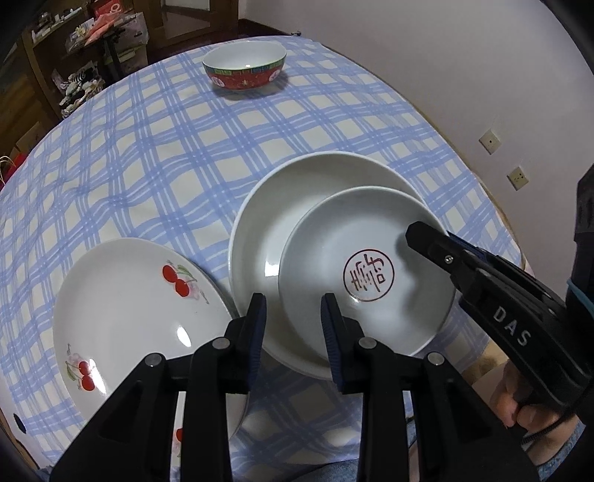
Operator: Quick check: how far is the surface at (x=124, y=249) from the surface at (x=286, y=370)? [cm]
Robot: 16.2 cm
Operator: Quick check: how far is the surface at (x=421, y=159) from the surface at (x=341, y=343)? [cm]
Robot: 28.0 cm
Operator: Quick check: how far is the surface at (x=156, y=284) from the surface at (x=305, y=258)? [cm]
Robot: 12.1 cm
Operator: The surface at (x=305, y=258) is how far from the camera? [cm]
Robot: 14.2 cm
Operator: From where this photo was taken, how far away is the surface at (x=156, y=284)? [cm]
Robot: 15.7 cm
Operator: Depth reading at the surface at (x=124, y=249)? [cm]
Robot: 14.5 cm
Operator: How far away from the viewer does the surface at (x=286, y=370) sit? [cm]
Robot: 16.1 cm
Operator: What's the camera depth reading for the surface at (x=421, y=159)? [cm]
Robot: 26.0 cm
